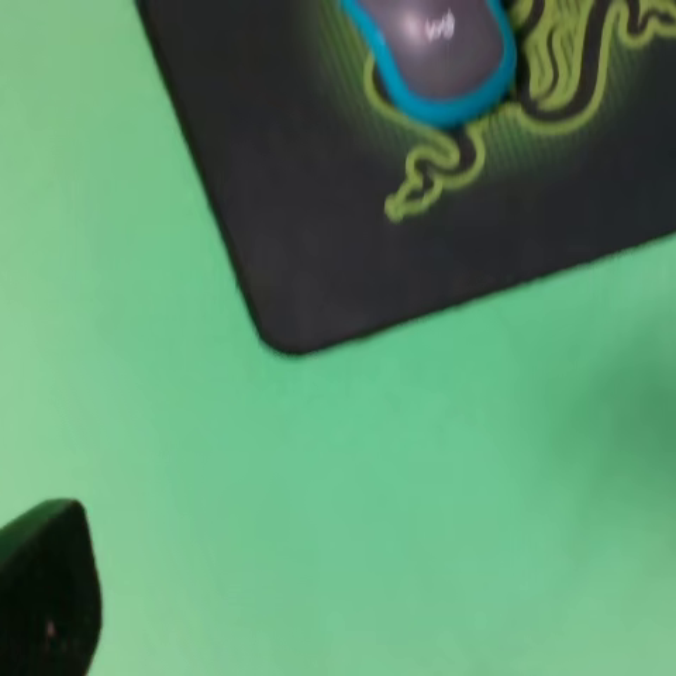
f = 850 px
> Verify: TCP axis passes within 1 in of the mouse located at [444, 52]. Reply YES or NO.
NO
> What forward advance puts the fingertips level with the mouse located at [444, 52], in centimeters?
24.4
